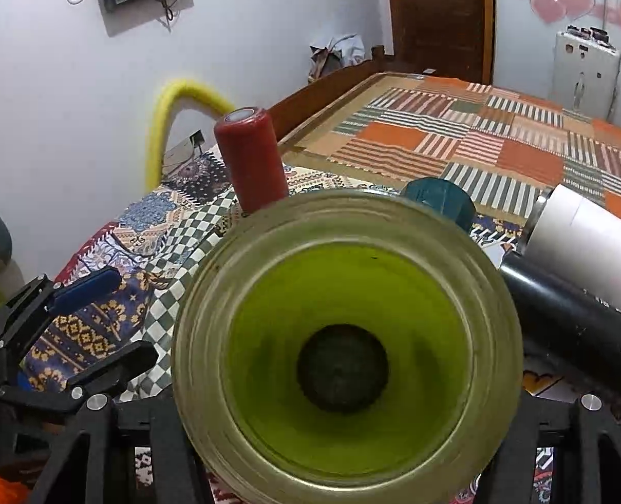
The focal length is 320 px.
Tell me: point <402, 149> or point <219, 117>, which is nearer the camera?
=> Comparing how far point <402, 149> and point <219, 117> are from the camera, the nearer is point <402, 149>.
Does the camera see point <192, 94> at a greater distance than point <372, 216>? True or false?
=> True.
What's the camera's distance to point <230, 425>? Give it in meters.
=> Looking through the camera, point <230, 425> is about 0.070 m away.
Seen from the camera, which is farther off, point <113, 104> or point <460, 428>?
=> Seen from the camera, of point <113, 104> and point <460, 428> the further one is point <113, 104>.
